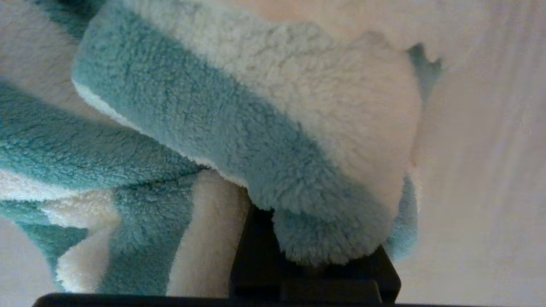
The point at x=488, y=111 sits 12.6 centimetres from the camera.
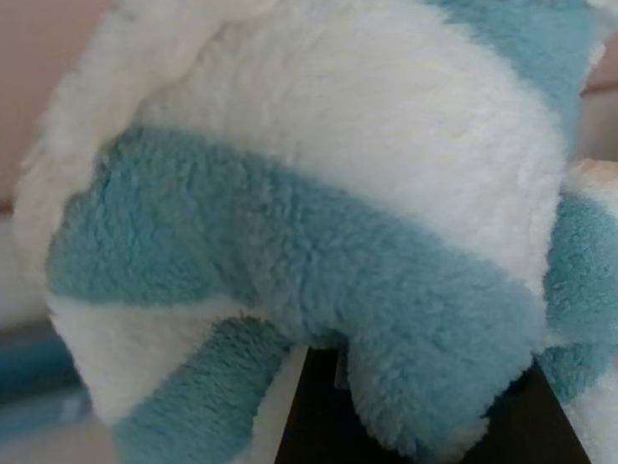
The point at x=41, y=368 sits 44.4 centimetres from the camera.
